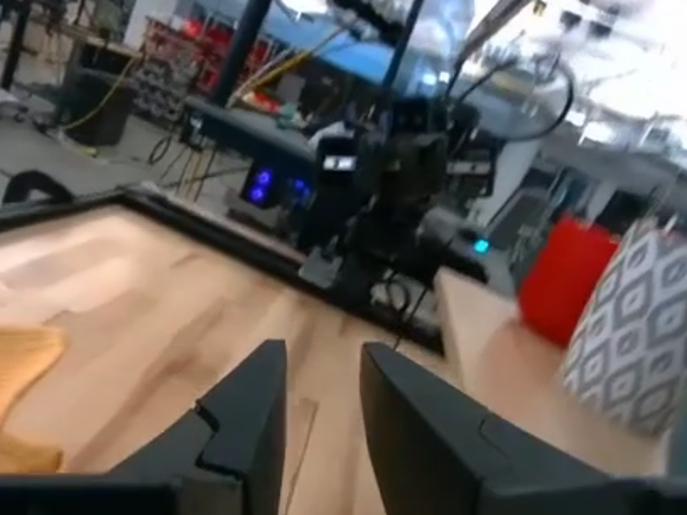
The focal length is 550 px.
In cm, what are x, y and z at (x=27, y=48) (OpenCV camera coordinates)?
(-218.2, -145.2, 354.5)

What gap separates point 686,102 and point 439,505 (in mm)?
4198

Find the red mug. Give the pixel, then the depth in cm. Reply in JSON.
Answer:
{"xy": [566, 281], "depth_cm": 47.9}

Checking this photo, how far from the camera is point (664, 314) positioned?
33.5 cm

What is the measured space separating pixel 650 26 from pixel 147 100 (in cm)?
332.3

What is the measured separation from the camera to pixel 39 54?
11.715ft

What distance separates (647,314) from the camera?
0.34m

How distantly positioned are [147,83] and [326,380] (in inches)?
153.98

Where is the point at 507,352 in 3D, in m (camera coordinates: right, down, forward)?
(0.117, 0.069, 0.412)

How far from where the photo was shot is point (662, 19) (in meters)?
3.58

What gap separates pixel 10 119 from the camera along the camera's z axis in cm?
335.2

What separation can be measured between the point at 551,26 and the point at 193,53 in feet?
7.92

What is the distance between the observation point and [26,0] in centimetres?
341.0

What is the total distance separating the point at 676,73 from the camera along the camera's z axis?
3600 mm

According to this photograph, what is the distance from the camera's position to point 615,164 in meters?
3.60

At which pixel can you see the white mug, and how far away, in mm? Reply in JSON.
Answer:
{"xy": [652, 352], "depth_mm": 337}

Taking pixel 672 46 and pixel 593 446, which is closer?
pixel 593 446

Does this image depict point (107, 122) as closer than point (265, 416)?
No

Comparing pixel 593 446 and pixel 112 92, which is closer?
pixel 593 446
